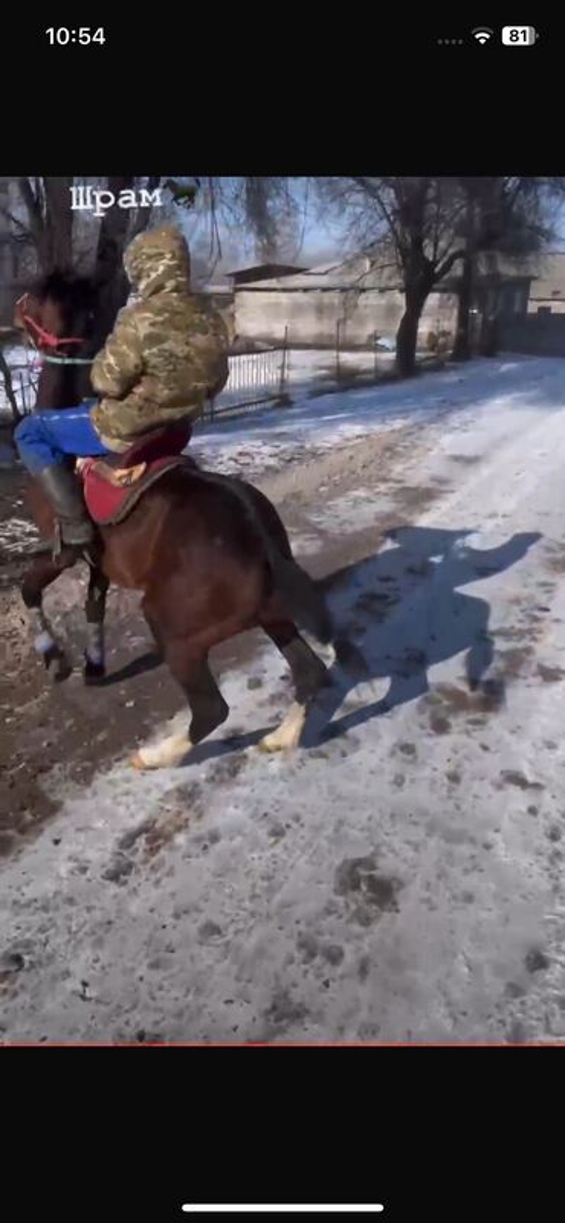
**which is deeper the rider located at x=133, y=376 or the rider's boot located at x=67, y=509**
I think the rider's boot.

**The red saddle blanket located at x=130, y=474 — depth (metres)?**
Somewhere near 3.62m.

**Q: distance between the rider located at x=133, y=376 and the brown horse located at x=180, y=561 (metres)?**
Approximately 0.79m.

